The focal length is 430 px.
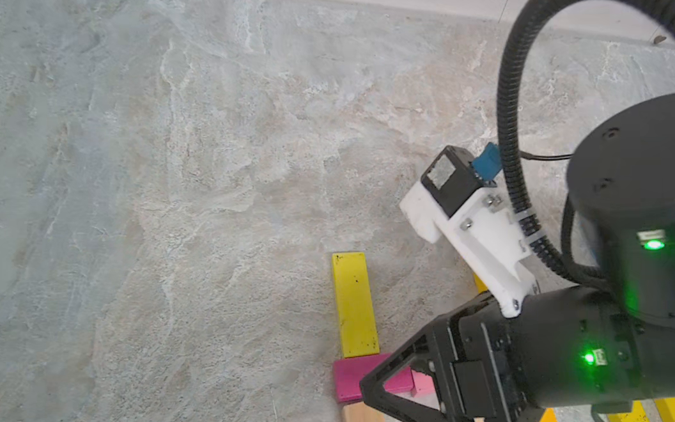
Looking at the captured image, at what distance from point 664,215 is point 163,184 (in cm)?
38.0

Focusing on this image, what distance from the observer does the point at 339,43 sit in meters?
0.541

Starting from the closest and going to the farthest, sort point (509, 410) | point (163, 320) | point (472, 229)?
point (509, 410) → point (472, 229) → point (163, 320)

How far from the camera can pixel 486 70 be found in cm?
56.2

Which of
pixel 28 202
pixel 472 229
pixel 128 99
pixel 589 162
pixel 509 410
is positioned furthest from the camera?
pixel 128 99

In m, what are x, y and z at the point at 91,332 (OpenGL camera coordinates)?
(-0.168, -0.082, -0.334)

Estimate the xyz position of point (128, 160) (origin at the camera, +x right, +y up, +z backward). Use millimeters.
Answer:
(-173, 38, -415)

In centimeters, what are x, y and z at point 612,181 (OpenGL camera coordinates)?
(9.2, 1.0, -13.1)

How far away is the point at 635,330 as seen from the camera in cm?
15.4

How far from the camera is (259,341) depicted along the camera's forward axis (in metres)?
0.338

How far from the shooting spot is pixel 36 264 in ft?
1.172

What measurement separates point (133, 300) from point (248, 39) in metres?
0.299

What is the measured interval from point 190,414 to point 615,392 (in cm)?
26.9

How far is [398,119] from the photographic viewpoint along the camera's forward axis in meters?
0.485

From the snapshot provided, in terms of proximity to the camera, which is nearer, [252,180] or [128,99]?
[252,180]

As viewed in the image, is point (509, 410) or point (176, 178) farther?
point (176, 178)

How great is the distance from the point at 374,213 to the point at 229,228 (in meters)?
0.127

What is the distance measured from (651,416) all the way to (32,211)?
1.761 feet

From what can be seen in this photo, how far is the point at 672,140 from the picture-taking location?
0.409 ft

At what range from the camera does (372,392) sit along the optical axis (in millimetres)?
244

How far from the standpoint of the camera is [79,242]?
0.369 m

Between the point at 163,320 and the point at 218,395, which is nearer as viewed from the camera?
the point at 218,395

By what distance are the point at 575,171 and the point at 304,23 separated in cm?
46.5
